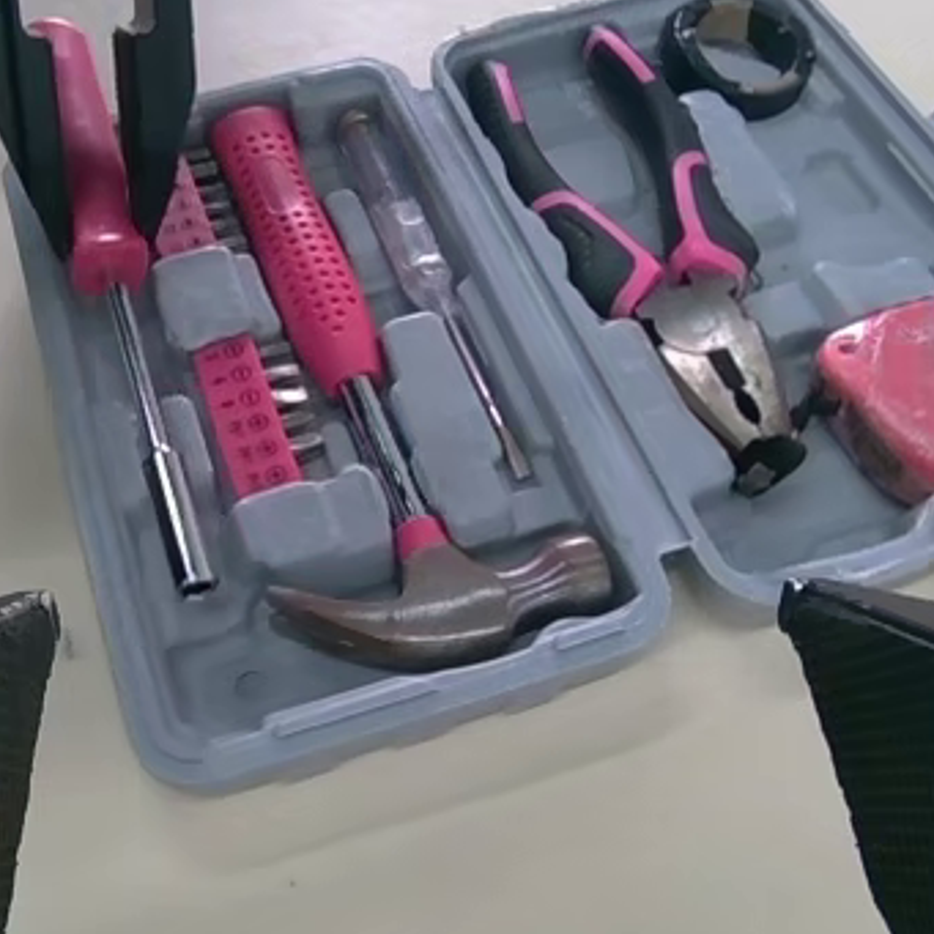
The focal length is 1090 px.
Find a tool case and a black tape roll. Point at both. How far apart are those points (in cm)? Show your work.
Tool case: at (877, 206), depth ≈ 29.7 cm
Black tape roll: at (727, 20), depth ≈ 33.6 cm
Difference in the image plane ≈ 7.4 cm
Depth difference = 33.6 - 29.7 = 3.9 cm
Total distance = √(difference in the image plane² + depth difference²) = √(7.4² + 3.9²) = 8.4 cm
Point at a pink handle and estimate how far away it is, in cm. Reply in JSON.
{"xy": [110, 253], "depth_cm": 26.3}
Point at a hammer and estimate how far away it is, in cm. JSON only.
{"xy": [458, 612], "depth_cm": 23.6}
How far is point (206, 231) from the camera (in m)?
0.30
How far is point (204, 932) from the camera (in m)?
0.22
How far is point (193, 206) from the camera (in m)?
0.30
